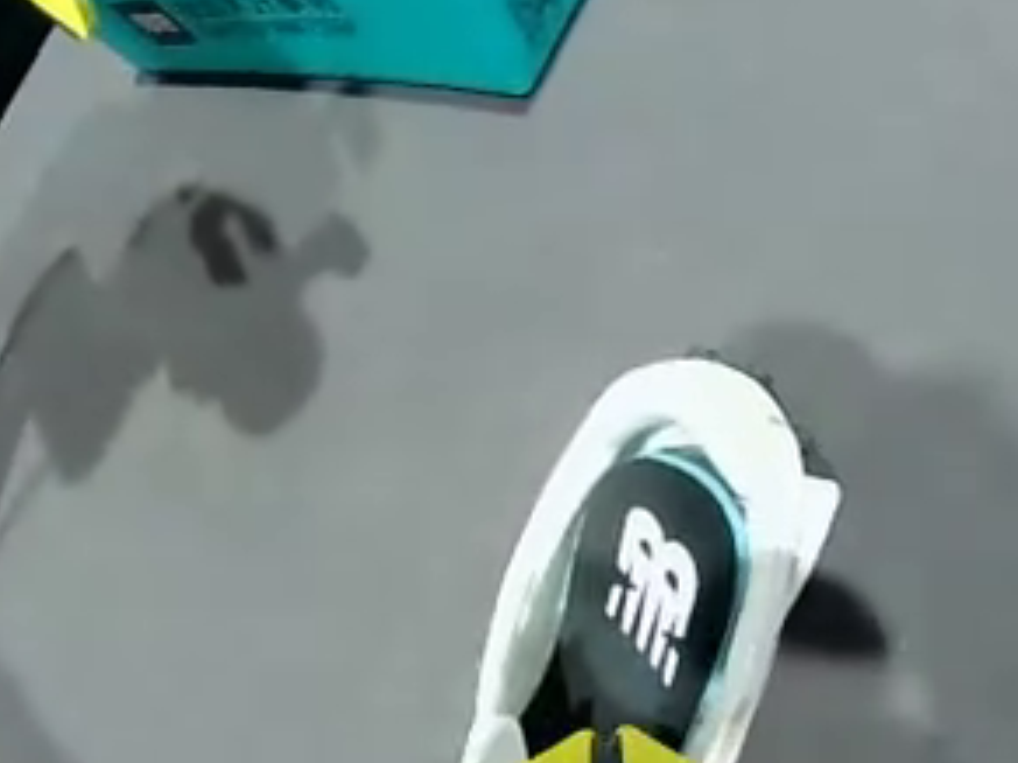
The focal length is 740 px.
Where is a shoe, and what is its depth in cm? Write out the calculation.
Position in the image: (680, 519)
Endpoints: (512, 553), (772, 657)
Span in pixels = sqrt((772 - 512)^2 + (657 - 553)^2) = 280 px
Actual span ≈ 8.4 cm
Distance from the camera = focal length * actual span / span in pixels = 740 * 8.4 / 280 = 22.2 cm
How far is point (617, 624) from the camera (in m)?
0.241
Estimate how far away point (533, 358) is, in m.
0.324
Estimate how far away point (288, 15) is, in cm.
31.3
